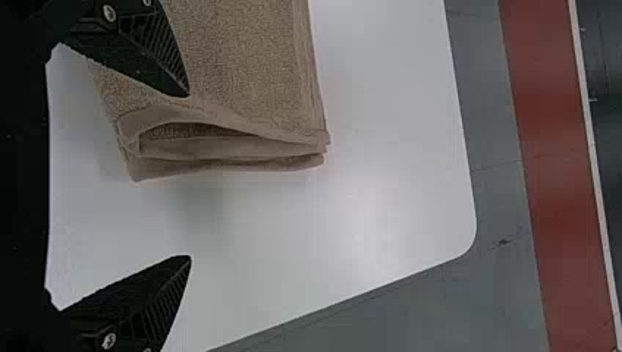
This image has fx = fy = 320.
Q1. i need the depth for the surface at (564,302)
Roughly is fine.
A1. 2.0 m

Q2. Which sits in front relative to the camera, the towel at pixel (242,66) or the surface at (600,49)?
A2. the towel at pixel (242,66)

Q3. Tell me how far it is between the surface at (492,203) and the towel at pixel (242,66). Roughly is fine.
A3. 1.8 m

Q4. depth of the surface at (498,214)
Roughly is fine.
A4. 1.7 m

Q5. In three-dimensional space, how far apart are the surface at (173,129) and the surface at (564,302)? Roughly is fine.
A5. 2.5 m

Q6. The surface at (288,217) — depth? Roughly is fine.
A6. 0.3 m

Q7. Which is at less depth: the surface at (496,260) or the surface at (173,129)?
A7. the surface at (173,129)

